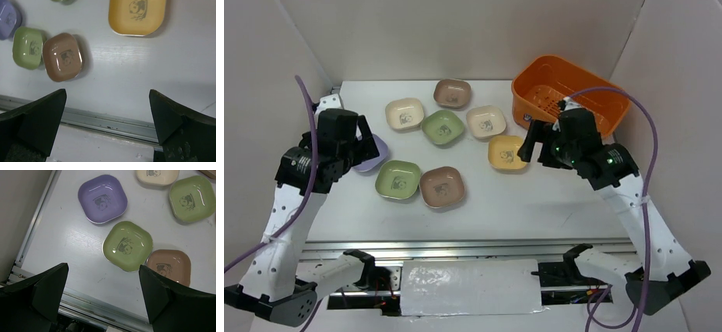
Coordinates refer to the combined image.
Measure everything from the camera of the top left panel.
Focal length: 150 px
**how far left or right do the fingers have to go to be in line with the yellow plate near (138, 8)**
right by 7.2 cm

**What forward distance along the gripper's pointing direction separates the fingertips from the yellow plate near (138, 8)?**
30.3 cm

